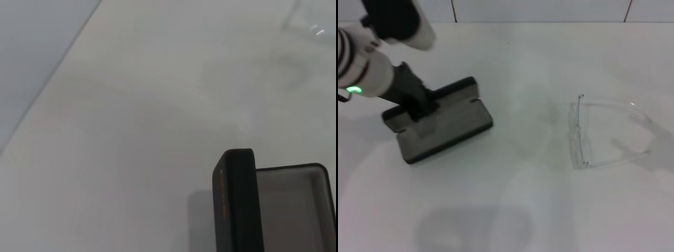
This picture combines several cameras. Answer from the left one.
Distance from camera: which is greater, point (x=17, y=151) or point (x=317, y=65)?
Point (x=17, y=151)
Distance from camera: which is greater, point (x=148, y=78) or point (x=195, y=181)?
Point (x=148, y=78)
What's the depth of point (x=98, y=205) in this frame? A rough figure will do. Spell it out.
Thirty-three centimetres
